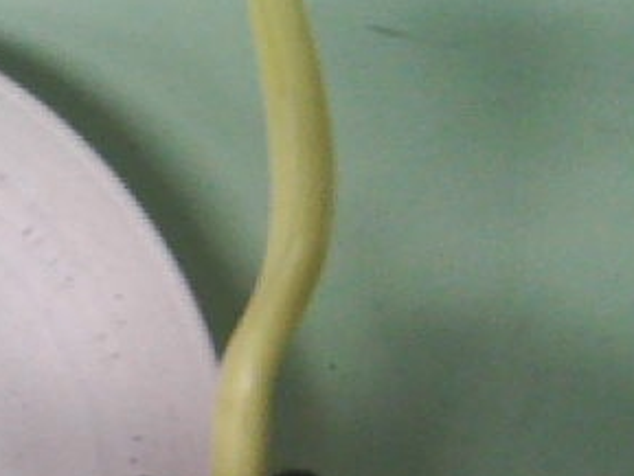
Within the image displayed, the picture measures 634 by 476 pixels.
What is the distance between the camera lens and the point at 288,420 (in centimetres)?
20.4

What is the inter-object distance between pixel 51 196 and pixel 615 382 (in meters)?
0.111

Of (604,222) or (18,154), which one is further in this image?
(604,222)

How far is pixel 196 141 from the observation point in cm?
21.3

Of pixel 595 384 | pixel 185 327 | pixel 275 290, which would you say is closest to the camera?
pixel 275 290

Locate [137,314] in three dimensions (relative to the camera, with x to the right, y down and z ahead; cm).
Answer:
(-3.3, 1.4, 19.4)

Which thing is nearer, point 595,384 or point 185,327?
point 185,327

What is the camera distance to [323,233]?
0.128 meters

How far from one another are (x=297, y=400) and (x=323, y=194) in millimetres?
85

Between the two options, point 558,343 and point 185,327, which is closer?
point 185,327

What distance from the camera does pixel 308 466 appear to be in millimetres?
203

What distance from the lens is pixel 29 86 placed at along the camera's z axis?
0.212 metres

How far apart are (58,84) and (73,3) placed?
0.056 feet

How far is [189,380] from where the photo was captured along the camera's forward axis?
187mm

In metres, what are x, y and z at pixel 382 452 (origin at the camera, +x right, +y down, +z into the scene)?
(0.012, 0.040, 0.204)

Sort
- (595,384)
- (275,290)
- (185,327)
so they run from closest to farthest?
(275,290)
(185,327)
(595,384)

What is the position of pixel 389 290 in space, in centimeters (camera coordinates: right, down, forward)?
(1.4, 1.0, 21.0)

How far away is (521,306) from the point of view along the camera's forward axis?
0.211 m

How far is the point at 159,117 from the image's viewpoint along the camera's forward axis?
0.699ft

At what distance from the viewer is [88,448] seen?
0.654ft

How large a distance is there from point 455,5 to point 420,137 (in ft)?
0.092

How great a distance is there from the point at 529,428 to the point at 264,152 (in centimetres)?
7.3

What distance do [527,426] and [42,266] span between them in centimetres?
9.7
